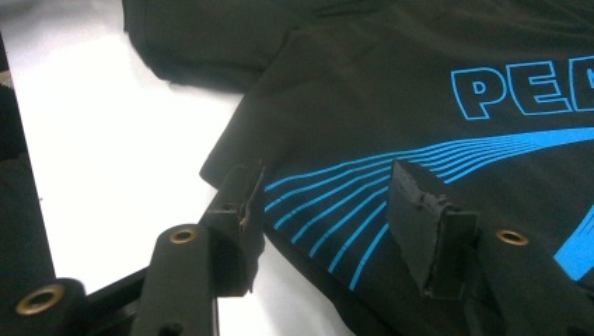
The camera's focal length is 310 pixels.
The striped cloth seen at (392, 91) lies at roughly 198 millimetres from the camera.
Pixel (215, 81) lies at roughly 228 millimetres from the camera.
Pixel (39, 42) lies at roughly 290 millimetres from the camera.
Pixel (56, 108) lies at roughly 236 millimetres from the camera.
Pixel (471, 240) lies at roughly 70 millimetres from the camera.
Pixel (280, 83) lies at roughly 202 millimetres from the camera.
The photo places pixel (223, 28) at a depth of 232 millimetres.
